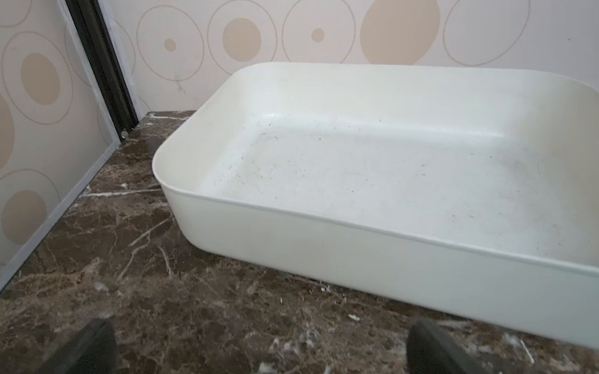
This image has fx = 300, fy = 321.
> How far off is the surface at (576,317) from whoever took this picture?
0.193 metres
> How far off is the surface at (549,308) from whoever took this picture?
0.194 metres
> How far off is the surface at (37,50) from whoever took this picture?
0.322 metres
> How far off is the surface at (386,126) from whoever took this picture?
0.399 metres
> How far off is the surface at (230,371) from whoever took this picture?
0.199 metres
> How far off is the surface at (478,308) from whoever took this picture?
0.210 metres
